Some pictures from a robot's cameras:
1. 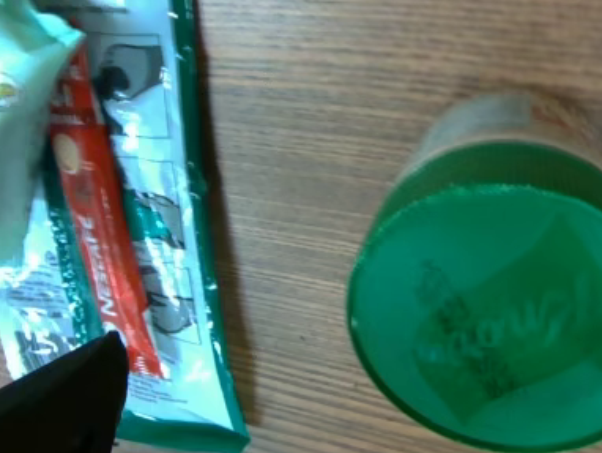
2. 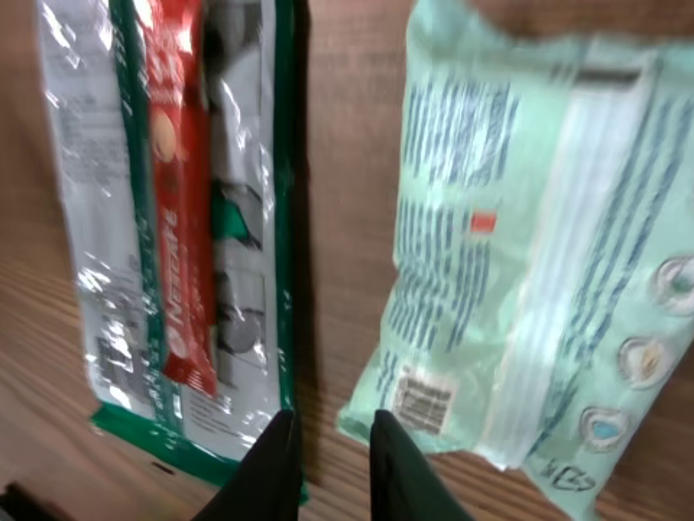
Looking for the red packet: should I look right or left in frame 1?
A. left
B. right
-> A
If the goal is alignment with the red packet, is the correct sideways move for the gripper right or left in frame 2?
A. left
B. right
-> A
